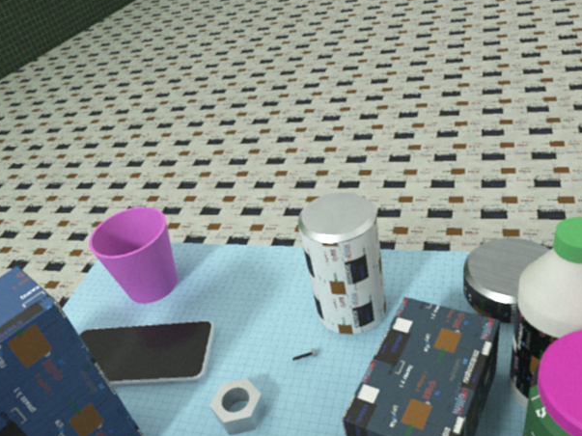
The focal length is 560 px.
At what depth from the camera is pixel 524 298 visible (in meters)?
0.379

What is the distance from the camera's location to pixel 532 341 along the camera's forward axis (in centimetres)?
38.9

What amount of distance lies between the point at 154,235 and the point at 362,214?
26.6 centimetres

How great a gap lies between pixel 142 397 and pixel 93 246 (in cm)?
16.7

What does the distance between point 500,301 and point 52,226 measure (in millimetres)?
2145

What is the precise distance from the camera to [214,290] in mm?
605

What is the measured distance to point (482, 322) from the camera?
16.84 inches

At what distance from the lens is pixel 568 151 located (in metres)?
2.051

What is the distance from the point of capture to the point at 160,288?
1.968 ft

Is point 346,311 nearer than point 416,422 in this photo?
No

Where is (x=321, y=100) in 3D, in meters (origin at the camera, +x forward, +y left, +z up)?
(2.720, -0.146, 0.557)

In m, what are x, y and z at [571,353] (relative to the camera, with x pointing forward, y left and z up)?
(0.336, -0.167, -0.081)

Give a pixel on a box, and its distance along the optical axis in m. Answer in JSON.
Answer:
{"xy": [423, 397], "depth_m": 0.386}

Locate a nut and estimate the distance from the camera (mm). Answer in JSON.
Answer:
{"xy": [234, 396], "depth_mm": 481}

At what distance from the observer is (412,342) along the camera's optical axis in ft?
1.392

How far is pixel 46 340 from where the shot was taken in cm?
36.1

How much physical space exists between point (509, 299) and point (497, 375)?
2.57 inches
